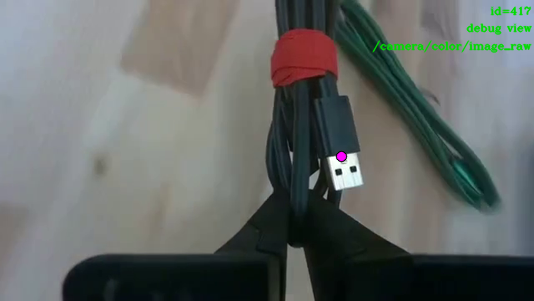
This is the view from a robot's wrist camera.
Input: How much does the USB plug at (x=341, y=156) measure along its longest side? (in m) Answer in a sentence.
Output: It measures roughly 0.033 metres.
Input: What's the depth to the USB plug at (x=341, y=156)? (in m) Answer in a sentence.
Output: The depth is 0.097 metres.
